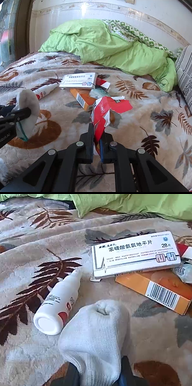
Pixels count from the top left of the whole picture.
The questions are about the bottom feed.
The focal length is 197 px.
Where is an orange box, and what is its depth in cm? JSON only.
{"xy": [160, 292], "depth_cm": 23.0}
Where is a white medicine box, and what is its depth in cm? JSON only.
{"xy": [136, 254], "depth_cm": 23.4}
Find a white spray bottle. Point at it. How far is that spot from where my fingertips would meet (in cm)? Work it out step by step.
Where the fingertips would meet: at (99, 363), depth: about 13.1 cm
White spray bottle: at (58, 303), depth: about 18.8 cm
Ahead = object depth - fingertip depth = 18.8 - 13.1 = 5.7 cm
Right of the fingertips: about -4.0 cm
Down from the fingertips: about -4.2 cm
Total distance = sqrt(ahead^2 + right^2 + down^2) = sqrt(5.7^2 + (-4.0)^2 + (-4.2)^2) = 8.1 cm
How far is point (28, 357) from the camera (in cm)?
16.9
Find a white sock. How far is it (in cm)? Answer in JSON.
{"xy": [96, 335], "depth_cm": 9.8}
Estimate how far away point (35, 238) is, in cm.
32.7
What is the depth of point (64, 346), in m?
0.11
